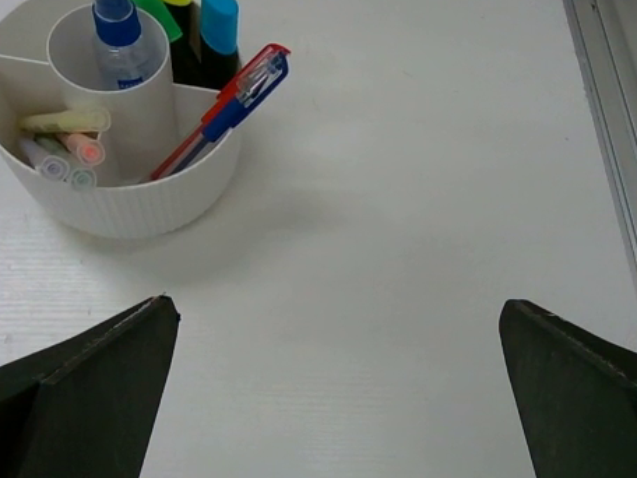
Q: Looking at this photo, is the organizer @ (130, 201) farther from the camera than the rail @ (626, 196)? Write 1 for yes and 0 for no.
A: 0
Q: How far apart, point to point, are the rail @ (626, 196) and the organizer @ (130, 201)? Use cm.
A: Approx. 41.2 centimeters
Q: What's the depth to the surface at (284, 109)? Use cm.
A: Approx. 43.8 centimeters
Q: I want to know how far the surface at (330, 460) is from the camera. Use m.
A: Approx. 0.344 meters
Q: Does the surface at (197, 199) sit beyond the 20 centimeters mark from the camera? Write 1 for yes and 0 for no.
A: 1
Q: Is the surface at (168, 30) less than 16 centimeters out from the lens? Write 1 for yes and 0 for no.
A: 0
